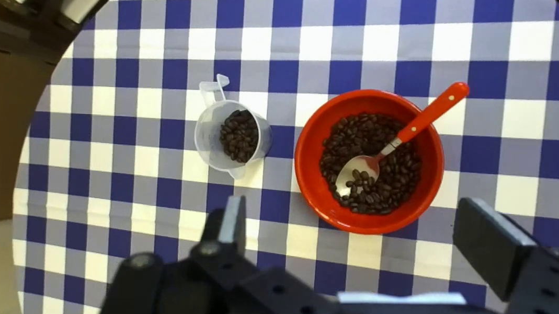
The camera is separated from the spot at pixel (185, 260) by 11.6 cm.
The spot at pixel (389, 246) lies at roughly 47.8 cm from the camera.
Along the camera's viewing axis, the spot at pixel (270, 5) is 51.8 cm out.
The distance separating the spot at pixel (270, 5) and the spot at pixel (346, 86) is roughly 15.1 cm.
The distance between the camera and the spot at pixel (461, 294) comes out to 45.4 cm.
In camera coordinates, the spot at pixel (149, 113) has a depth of 57.2 cm.
